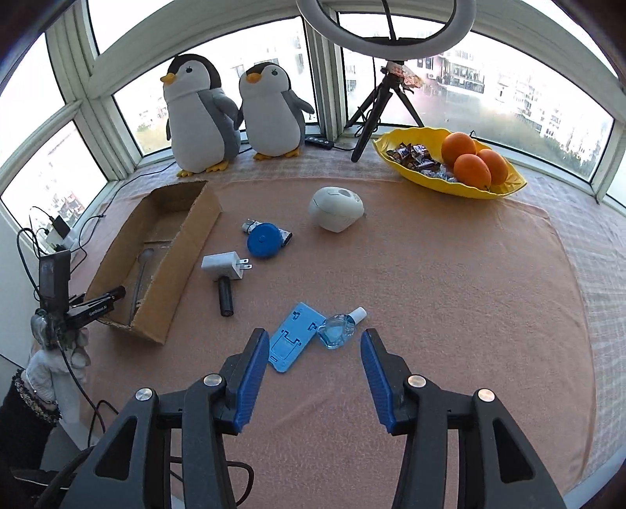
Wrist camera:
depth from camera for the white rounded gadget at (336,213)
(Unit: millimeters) approximately 292 mm
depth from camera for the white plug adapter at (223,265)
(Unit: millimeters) approximately 282 mm
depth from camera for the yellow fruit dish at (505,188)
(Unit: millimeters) approximately 315 mm
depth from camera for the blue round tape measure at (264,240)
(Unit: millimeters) approximately 315 mm
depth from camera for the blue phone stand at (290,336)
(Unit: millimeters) approximately 250 mm
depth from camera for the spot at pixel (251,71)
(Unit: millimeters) approximately 326 mm
